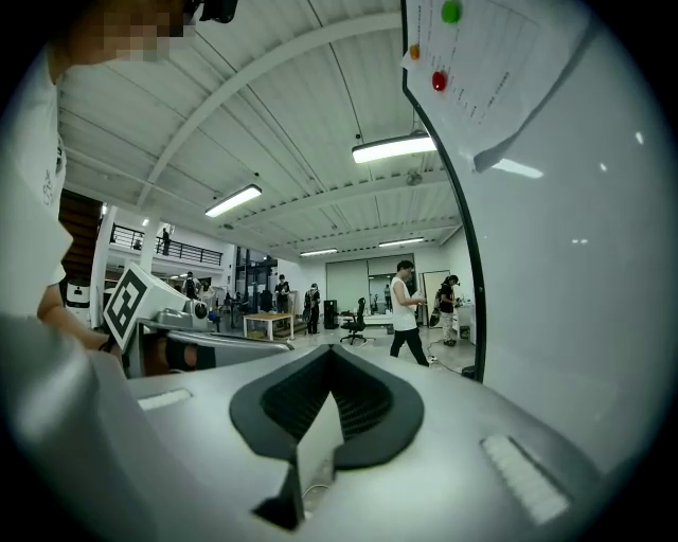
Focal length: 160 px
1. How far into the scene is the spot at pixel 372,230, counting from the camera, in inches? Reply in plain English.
Measured from the camera, the spot at pixel 372,230 is 166.6 inches away.
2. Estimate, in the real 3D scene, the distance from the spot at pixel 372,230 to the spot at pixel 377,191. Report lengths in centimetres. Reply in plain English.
The direct distance between the spot at pixel 372,230 and the spot at pixel 377,191 works out to 200.5 centimetres.
